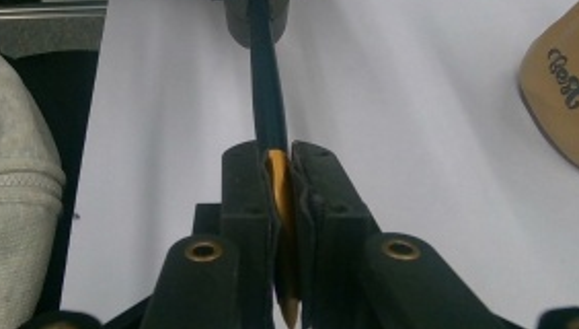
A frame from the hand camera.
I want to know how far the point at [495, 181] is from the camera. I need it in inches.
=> 8.8 in
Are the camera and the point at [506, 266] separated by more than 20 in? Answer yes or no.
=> No
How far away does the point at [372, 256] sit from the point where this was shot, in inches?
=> 2.9 in
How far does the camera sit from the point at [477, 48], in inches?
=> 10.8 in
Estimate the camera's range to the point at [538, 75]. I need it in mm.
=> 237 mm
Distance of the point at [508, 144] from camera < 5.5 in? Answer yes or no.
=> No
